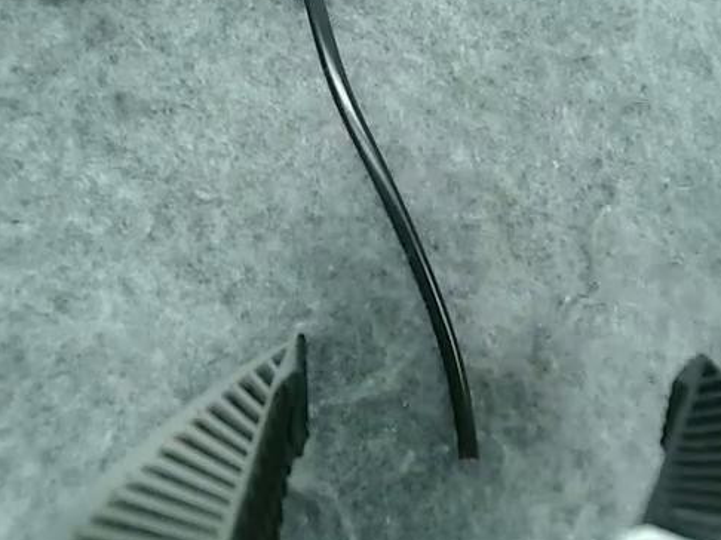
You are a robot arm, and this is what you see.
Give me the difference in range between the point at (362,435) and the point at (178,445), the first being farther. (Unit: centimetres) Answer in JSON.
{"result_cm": 6.6}
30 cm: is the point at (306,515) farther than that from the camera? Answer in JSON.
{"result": false}
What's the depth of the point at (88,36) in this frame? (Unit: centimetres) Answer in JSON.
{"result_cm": 15.4}
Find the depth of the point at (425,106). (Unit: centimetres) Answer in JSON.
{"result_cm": 18.5}
